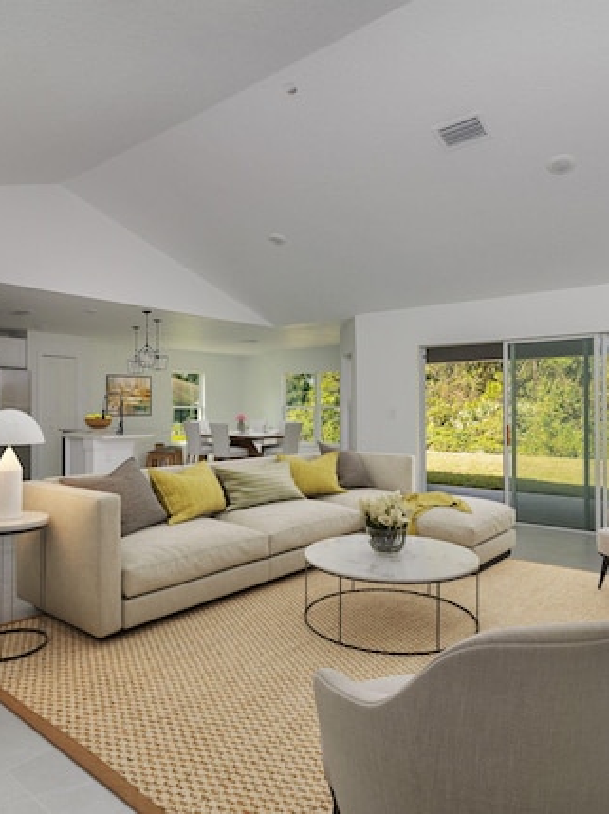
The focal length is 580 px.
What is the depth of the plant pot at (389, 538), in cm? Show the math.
Edge pixels: (366, 533), (407, 533)
Physical span ≈ 23.6 cm
Apparent span = 407 - 366 = 41 px
Depth = focal length × physical span / apparent span = 580 × 23.6 / 41 = 333.9 cm
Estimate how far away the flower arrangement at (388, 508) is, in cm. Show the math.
Edge pixels: (361, 509), (409, 509)
Physical span ≈ 27.7 cm
Apparent span = 409 - 361 = 48 px
Depth = focal length × physical span / apparent span = 580 × 27.7 / 48 = 334.7 cm
